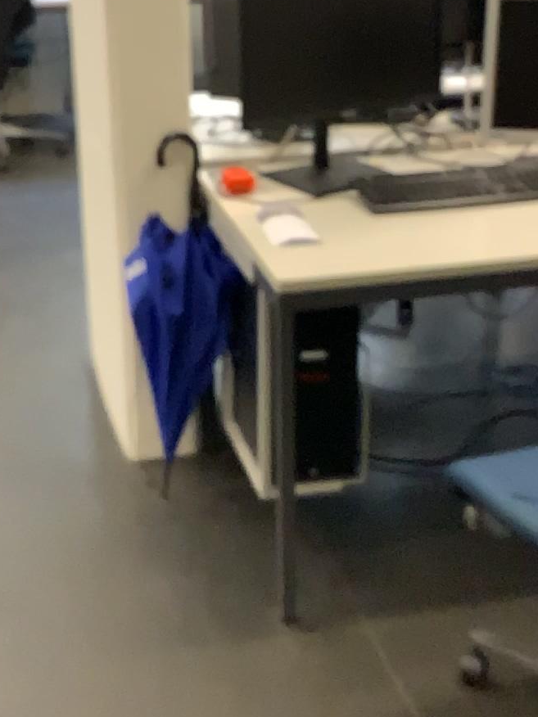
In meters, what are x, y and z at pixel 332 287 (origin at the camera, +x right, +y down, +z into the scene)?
(0.12, -0.13, 2.47)

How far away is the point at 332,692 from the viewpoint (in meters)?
2.48

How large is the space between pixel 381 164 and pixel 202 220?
43 cm

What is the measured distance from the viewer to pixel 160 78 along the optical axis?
2990 mm

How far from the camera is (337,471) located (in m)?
2.87

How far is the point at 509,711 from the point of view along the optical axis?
2.42m

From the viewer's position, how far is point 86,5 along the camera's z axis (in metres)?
2.91

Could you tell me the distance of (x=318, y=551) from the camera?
293 cm

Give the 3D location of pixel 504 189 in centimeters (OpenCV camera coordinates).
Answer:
(51, -37, 287)

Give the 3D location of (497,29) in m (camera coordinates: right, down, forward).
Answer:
(0.53, -0.76, 3.03)

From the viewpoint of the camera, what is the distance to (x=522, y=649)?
99.4 inches

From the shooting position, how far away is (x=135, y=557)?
2.91 meters

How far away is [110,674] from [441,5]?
69.9 inches

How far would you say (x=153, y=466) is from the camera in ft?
10.9
